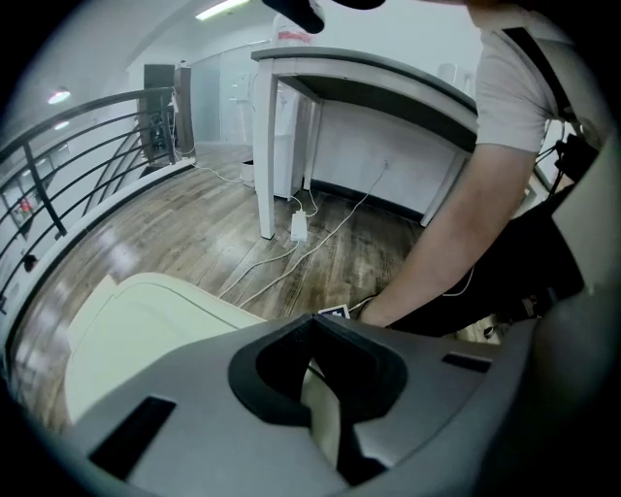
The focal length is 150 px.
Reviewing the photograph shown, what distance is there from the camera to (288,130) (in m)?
0.75

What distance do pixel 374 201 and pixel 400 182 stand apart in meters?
0.28

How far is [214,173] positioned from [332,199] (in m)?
1.31

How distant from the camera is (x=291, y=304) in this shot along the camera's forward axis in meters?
0.51

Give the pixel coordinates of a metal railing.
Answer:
(68,164)

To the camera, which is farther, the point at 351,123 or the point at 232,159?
the point at 232,159

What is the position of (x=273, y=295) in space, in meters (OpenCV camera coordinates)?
(-0.143, 0.196, 0.527)

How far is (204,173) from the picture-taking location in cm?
134.4

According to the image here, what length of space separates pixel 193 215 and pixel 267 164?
677 millimetres

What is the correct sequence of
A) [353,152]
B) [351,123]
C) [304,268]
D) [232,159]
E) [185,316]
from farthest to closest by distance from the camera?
[232,159] → [353,152] → [351,123] → [304,268] → [185,316]

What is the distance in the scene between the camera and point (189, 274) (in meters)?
0.52

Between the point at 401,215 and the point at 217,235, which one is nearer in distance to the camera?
the point at 217,235

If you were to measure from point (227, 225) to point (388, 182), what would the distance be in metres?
1.23

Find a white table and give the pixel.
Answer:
(370,82)

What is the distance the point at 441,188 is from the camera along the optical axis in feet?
3.07

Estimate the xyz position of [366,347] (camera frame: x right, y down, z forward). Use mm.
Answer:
(28, 53, 63)

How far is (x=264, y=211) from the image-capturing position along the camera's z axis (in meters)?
0.63

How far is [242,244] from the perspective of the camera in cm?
68.8

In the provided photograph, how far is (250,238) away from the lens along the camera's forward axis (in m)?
0.73
